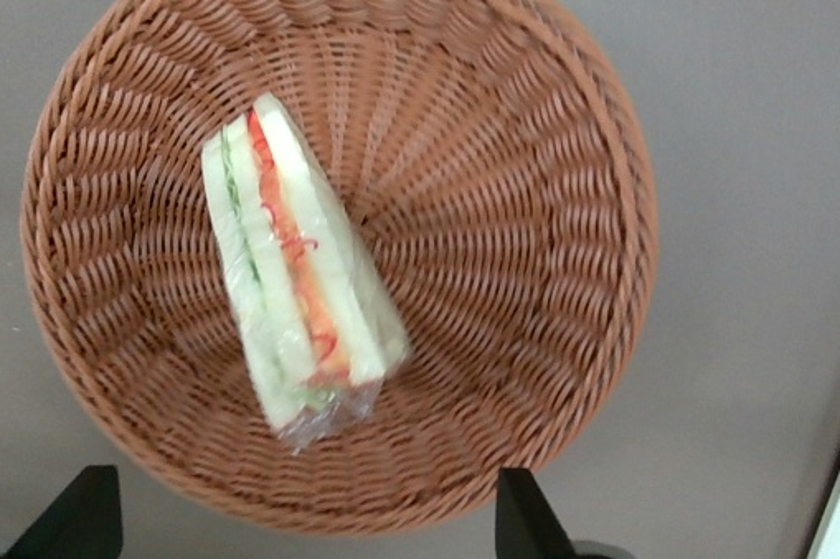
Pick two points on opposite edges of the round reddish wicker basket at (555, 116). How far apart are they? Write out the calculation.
Actual size: about 29.0 cm
Opposite edges: (74, 390), (605, 58)
Size in pixels = sqrt((605 - 74)^2 + (390 - 58)^2) = 626 px
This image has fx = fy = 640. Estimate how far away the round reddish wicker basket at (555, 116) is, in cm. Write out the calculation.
Distance = focal length * actual size / size in pixels = 640 * 29.0 / 626 = 29.6 cm
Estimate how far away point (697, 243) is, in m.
0.347
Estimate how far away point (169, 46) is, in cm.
28.9
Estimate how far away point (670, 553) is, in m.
0.399
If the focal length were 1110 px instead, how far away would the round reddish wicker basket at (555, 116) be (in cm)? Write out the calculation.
Distance = focal length * actual size / size in pixels = 1110 * 29.0 / 626 = 51.4 cm
